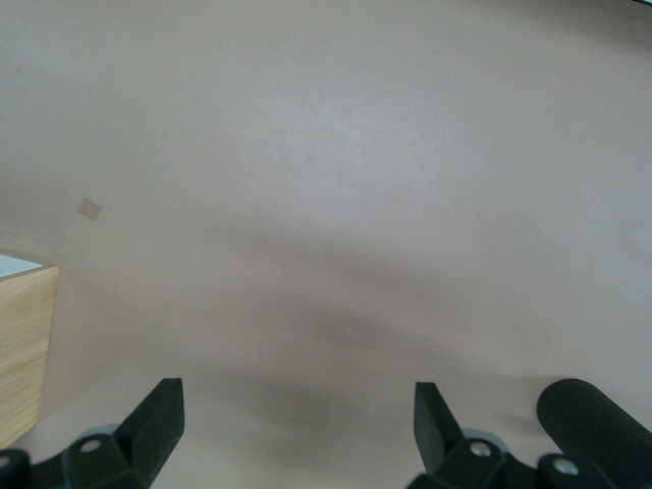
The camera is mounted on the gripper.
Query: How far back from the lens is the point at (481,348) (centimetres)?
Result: 55.8
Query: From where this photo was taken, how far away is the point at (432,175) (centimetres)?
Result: 52.3
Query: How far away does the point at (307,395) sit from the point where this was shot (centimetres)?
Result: 57.9
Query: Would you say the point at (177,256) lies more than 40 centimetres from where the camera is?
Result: yep
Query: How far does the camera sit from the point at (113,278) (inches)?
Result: 22.1
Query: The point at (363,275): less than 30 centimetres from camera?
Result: nope
